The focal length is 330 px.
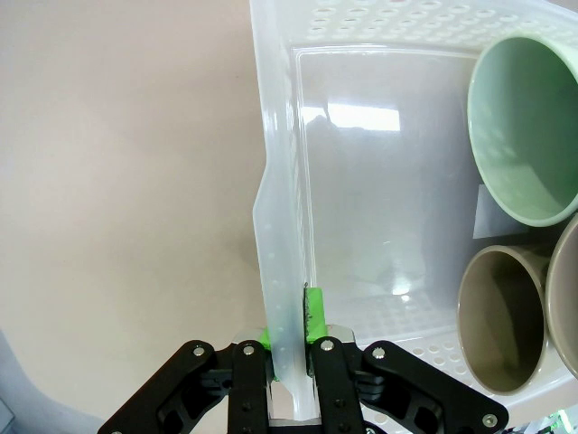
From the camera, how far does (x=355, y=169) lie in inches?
7.76

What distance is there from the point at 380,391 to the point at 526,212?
4.92 inches

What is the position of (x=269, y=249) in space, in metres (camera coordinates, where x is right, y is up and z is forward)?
(-0.006, -0.009, 0.110)

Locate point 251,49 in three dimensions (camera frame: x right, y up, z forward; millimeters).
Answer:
(-22, 103, 176)

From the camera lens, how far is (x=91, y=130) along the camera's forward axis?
0.202 meters

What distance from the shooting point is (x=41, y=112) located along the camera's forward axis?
0.199 meters

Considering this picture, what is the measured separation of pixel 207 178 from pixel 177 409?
0.149 m

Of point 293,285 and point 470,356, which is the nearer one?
point 293,285

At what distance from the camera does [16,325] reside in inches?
11.47

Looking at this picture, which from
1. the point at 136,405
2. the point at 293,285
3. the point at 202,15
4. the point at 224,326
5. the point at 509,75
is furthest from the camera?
the point at 224,326

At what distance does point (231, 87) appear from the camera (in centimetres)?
18.5

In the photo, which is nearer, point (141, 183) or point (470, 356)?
point (470, 356)

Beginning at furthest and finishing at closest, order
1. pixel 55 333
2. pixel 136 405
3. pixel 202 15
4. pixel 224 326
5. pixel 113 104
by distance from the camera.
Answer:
pixel 55 333
pixel 224 326
pixel 113 104
pixel 202 15
pixel 136 405

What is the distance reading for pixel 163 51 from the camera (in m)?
0.180

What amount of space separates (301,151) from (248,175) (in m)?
0.036

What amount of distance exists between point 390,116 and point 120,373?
0.340 meters

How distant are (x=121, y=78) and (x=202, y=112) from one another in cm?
6.7

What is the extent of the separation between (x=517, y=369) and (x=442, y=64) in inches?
7.67

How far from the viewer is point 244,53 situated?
0.177m

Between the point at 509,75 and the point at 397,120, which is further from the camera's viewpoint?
the point at 397,120

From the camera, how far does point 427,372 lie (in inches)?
3.53

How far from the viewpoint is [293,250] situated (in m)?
0.112

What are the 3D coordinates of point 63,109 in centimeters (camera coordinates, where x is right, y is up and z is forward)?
(-17.1, 8.5, 19.7)
